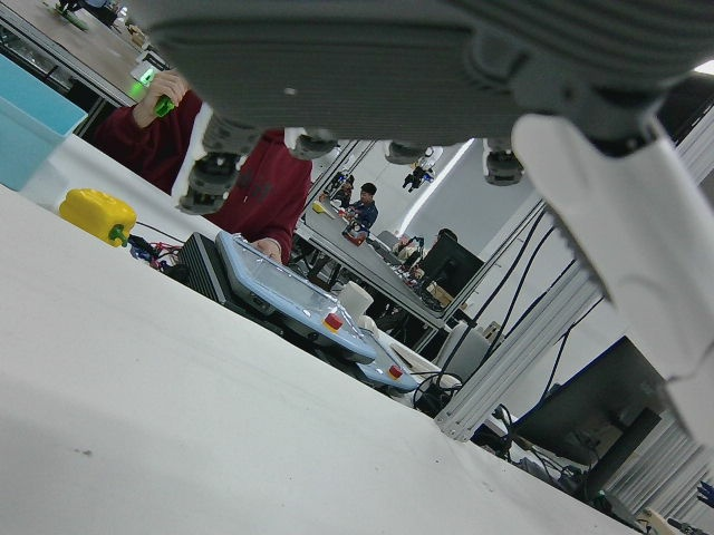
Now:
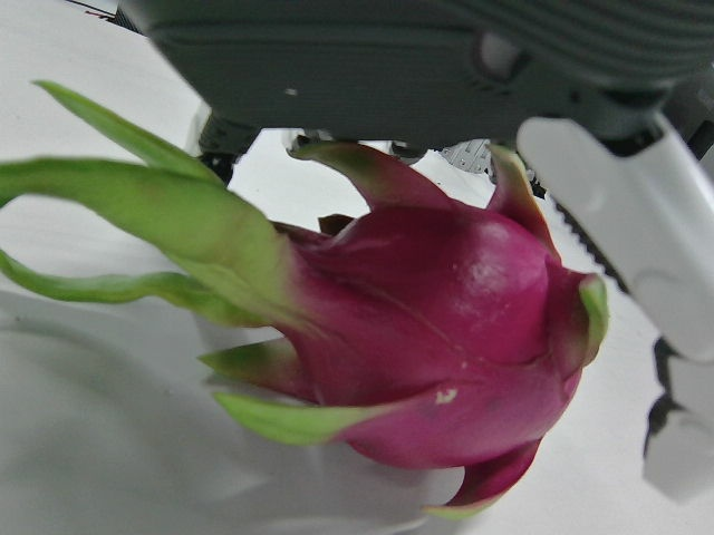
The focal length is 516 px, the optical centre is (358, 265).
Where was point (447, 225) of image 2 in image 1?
out of view
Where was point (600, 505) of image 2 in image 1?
out of view
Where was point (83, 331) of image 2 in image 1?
out of view
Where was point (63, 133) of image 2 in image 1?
[206, 460]
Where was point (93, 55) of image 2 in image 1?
[203, 348]
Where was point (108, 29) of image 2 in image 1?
[206, 308]
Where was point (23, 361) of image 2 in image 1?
out of view
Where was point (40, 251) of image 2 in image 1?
out of view
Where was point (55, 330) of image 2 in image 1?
out of view
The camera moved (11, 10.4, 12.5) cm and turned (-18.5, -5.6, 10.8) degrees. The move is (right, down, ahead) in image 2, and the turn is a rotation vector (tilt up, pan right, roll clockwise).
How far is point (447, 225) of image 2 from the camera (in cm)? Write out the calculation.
In image 1: out of view, so can't triangulate
Depth by eye ≈ 15.0 cm
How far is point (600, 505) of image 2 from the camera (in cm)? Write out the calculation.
In image 1: out of view, so can't triangulate
Depth by eye ≈ 24.5 cm
